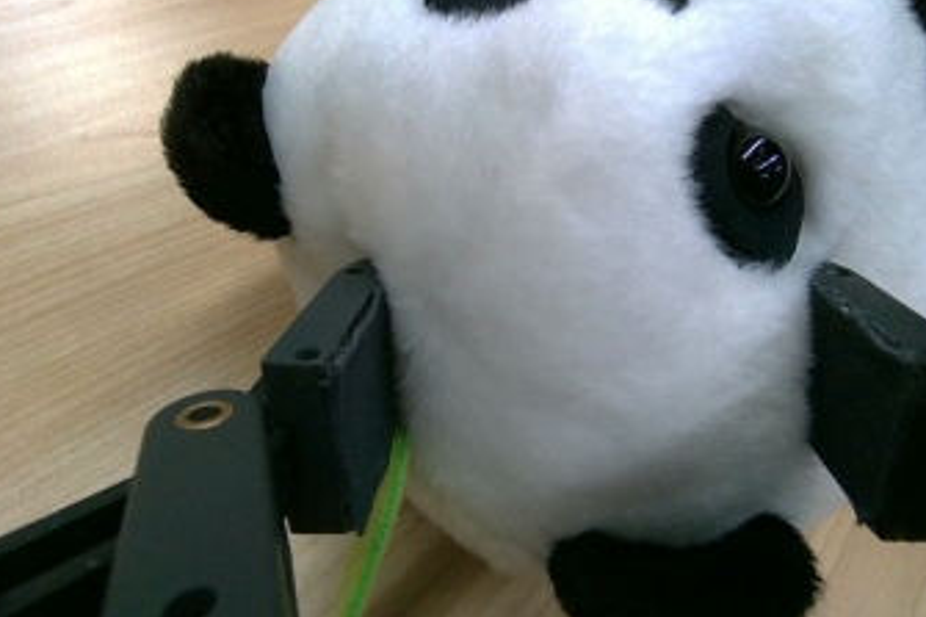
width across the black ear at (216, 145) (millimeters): 17
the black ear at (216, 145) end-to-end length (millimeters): 26
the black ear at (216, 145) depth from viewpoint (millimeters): 92
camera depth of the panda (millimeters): 67
